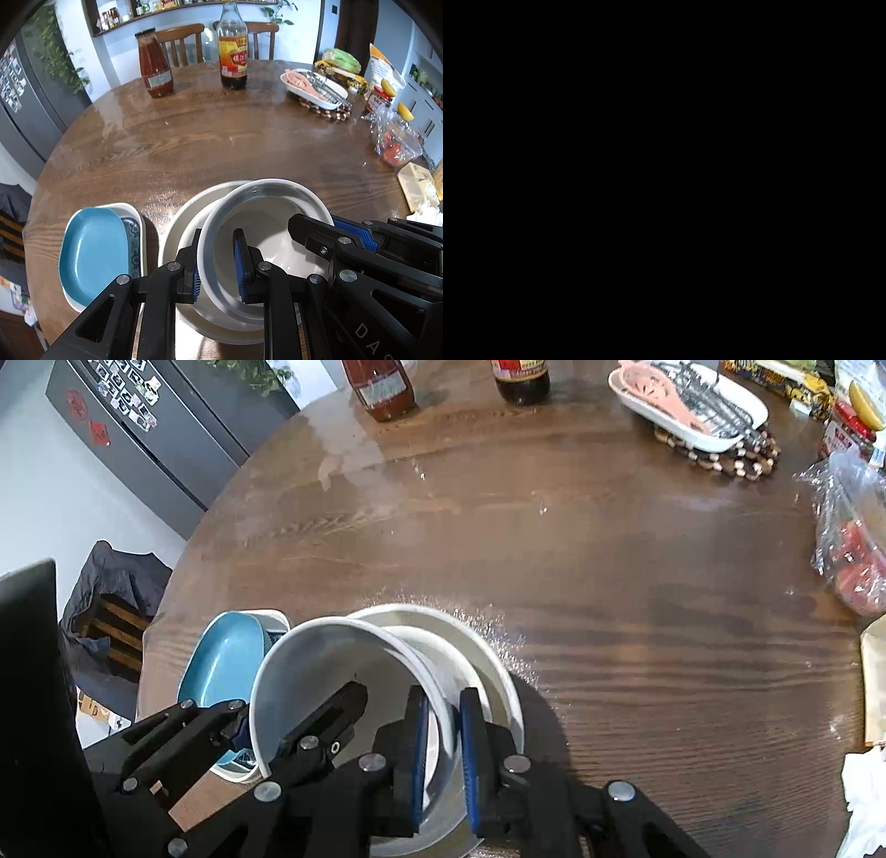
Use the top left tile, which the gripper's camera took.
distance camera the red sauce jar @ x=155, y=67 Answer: 29.1 cm
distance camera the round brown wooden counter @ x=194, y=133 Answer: 27.7 cm
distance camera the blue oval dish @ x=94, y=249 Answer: 16.8 cm
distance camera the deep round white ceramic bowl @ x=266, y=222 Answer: 12.1 cm
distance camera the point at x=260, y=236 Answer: 12.4 cm
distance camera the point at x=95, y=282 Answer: 14.6 cm
